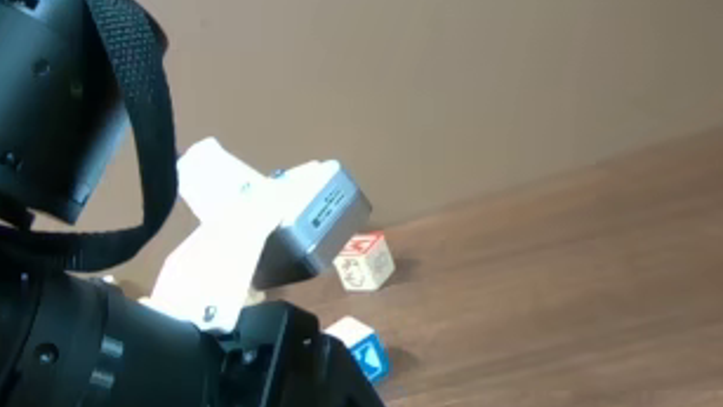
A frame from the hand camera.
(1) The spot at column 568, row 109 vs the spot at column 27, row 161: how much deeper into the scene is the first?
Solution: By about 41.9 cm.
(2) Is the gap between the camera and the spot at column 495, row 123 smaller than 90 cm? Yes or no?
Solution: Yes.
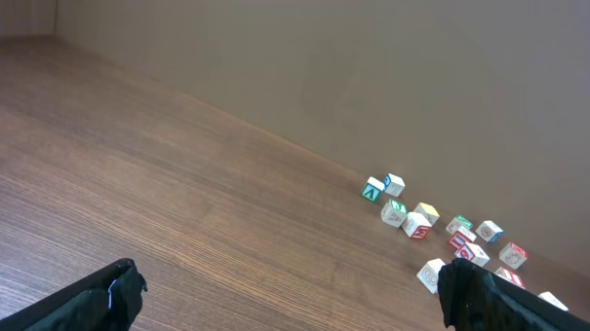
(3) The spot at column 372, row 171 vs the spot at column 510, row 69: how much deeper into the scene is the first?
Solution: By about 11.9 cm.
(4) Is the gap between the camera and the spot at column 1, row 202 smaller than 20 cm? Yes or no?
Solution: No.
